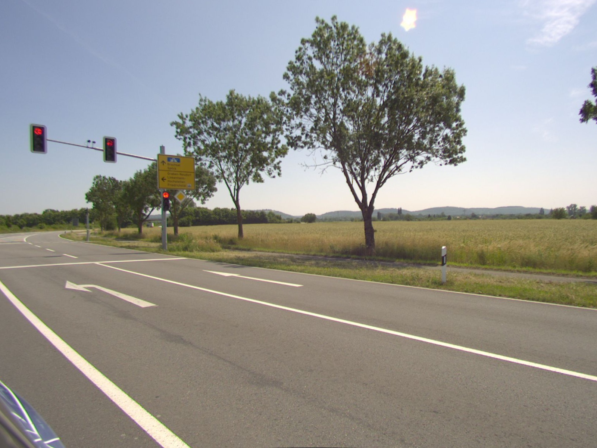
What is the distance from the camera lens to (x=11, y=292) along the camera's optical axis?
8.72 metres

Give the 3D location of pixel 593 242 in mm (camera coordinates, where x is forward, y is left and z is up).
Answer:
(17793, -14674, -890)

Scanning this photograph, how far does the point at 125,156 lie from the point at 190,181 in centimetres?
380

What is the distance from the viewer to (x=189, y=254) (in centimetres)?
2180

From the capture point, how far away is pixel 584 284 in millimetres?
9928

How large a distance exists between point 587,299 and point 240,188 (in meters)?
27.7

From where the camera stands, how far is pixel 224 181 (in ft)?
106

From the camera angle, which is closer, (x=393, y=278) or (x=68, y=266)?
(x=393, y=278)

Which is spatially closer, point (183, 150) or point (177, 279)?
point (177, 279)

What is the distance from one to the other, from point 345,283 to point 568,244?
46.5 ft

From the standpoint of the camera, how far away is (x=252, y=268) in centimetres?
1393

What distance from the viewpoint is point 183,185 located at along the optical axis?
76.1ft

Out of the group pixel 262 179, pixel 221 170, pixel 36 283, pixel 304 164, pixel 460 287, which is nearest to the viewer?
pixel 460 287

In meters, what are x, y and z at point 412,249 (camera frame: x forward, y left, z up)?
(19.49, -6.04, -1.35)

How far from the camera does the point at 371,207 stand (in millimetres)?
21710

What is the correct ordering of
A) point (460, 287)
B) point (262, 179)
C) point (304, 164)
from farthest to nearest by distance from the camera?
point (262, 179)
point (304, 164)
point (460, 287)

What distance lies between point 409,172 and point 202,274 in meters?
11.7

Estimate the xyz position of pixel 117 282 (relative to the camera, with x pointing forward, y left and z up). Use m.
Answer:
(10.07, 4.75, -1.49)

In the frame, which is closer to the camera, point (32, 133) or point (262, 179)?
point (32, 133)

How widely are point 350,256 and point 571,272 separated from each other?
10.8 metres

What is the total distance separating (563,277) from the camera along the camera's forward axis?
12.6 m

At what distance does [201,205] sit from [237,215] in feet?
49.0

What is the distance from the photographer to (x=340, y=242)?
24.5m
